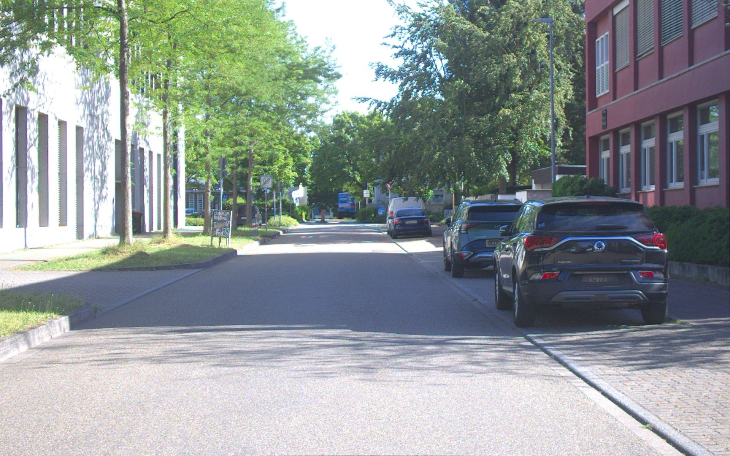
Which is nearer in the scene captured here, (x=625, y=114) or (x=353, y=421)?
(x=353, y=421)

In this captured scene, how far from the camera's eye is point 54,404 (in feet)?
33.5

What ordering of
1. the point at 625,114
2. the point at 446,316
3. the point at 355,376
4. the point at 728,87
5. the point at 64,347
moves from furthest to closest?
the point at 625,114 > the point at 728,87 > the point at 446,316 > the point at 64,347 > the point at 355,376

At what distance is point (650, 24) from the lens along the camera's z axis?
36713 mm

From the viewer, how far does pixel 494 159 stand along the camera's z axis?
55.5m

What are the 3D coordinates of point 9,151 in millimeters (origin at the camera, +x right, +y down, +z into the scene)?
(-10452, -2134, 38579)

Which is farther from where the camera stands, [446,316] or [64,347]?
[446,316]

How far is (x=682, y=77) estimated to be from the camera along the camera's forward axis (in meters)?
31.8

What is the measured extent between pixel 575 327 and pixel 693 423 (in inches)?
276

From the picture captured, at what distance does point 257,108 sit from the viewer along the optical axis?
62.5 m

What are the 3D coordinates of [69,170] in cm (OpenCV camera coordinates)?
(-1030, -185, 4580)

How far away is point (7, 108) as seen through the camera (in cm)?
3855

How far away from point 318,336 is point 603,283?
3.44 meters

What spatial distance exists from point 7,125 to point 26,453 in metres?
31.9

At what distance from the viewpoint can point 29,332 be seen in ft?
46.9

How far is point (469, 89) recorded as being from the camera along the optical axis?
187ft

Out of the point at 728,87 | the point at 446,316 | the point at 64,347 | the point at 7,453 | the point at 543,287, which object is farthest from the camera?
the point at 728,87

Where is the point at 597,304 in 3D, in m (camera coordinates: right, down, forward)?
(2.79, 0.96, 15.49)

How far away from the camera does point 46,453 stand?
815 cm

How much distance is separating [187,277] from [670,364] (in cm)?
1655

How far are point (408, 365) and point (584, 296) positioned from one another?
12.0 feet

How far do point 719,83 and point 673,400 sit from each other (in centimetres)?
1955

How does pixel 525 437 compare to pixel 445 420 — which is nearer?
pixel 525 437
